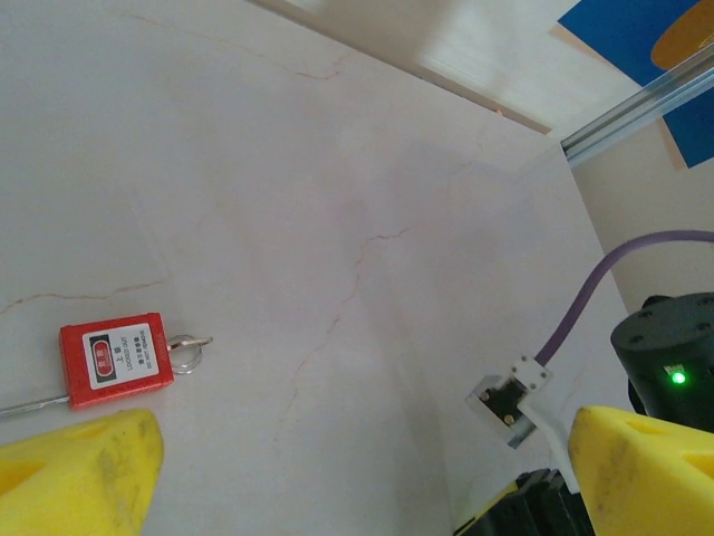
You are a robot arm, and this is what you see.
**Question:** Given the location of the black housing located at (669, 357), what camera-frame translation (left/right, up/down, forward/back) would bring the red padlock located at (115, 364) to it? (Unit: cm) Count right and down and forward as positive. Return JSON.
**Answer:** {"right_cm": 25.3, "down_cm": -0.8, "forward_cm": -2.2}

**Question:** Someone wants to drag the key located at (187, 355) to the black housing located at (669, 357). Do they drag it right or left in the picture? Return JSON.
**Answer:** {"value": "right"}

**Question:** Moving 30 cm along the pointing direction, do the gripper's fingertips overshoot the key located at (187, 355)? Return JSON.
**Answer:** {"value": true}

